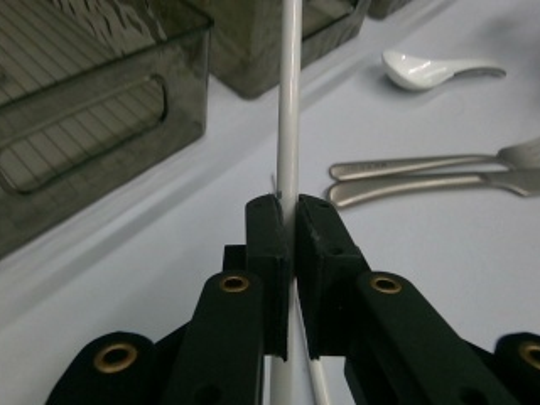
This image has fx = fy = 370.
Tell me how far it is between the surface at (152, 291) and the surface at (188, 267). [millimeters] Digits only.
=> 21
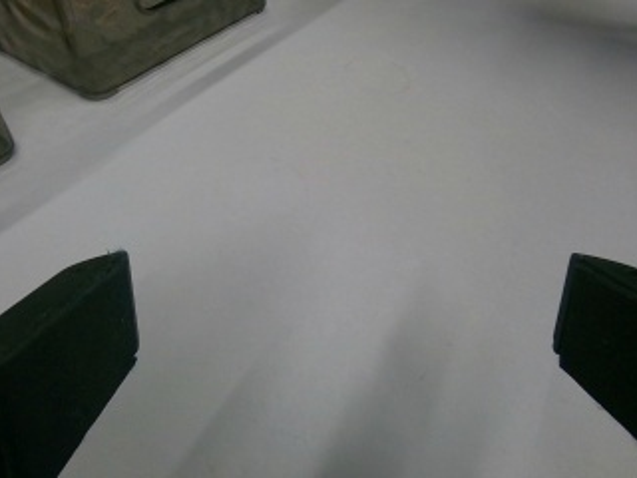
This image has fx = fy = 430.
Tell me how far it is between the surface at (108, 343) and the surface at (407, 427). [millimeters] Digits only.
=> 98
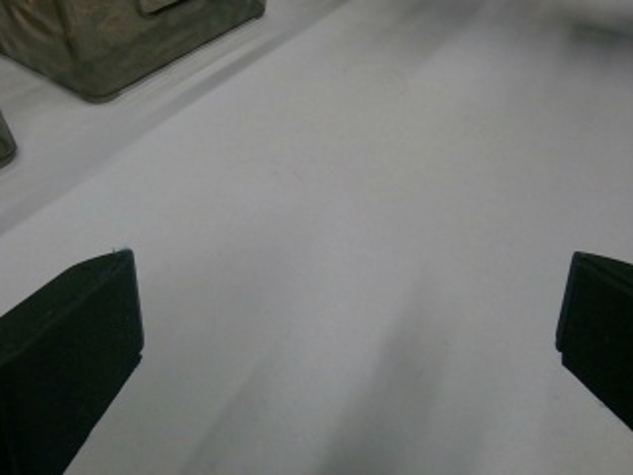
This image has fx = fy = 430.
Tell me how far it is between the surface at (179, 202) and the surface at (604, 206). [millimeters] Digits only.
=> 208
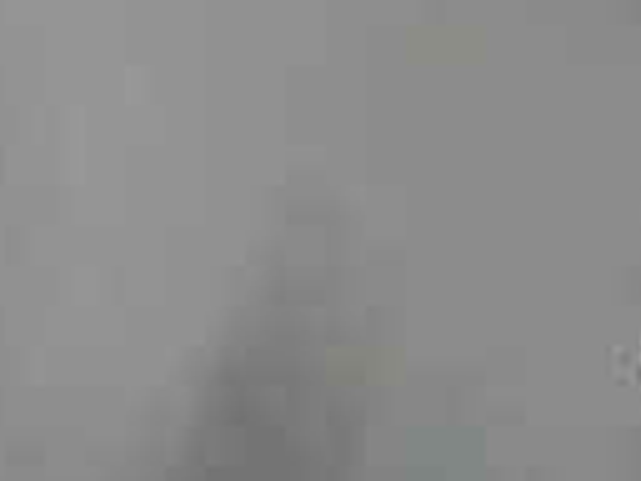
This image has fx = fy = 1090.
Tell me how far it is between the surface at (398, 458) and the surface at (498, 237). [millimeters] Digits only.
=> 45
